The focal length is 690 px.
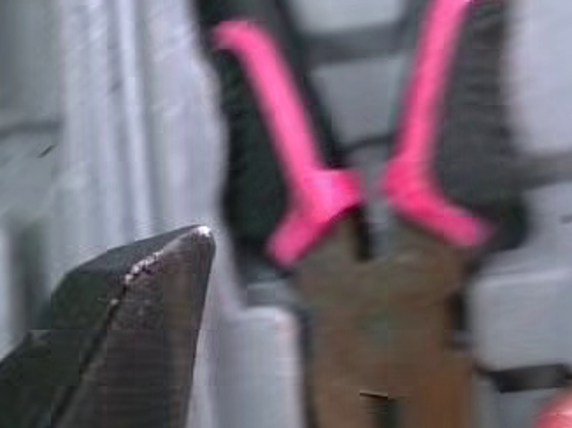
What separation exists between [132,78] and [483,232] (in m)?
0.062

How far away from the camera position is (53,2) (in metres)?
0.125

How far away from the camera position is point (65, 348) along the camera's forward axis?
0.068 m

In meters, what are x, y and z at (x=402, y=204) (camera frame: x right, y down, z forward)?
(0.018, -0.002, 0.105)

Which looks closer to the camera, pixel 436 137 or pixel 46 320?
pixel 46 320

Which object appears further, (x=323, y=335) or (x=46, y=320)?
(x=323, y=335)

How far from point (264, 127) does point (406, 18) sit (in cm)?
3.3

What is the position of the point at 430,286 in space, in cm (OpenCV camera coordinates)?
(2.3, 1.1, 10.6)

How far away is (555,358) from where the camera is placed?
0.104 meters

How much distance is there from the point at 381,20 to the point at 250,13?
0.023 m

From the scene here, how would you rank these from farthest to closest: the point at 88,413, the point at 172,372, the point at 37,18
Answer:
the point at 37,18 → the point at 172,372 → the point at 88,413

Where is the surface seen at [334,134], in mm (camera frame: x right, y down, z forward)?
(8, -14, 116)

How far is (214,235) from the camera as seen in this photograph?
118mm

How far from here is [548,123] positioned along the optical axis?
0.107m

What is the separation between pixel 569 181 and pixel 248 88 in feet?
0.180

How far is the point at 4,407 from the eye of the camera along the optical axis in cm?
6.3

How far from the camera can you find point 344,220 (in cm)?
10.9

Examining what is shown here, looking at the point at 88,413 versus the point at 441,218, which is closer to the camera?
the point at 88,413

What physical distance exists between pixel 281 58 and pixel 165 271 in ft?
0.143

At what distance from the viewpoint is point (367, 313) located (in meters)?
0.107

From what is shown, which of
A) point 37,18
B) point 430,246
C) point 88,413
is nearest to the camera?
point 88,413

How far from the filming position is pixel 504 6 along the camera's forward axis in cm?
10.5
